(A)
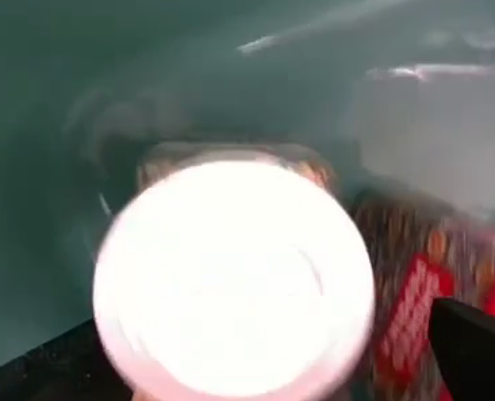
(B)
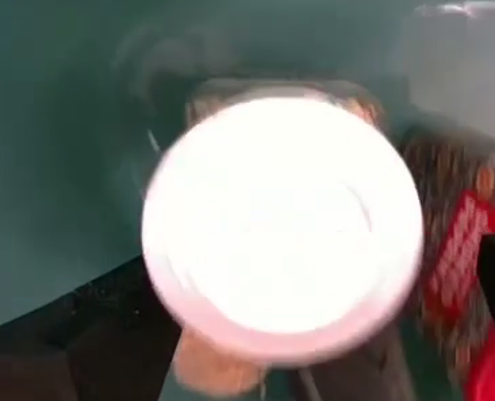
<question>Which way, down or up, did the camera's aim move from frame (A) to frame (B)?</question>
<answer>down</answer>
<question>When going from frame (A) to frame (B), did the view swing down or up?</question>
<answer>down</answer>
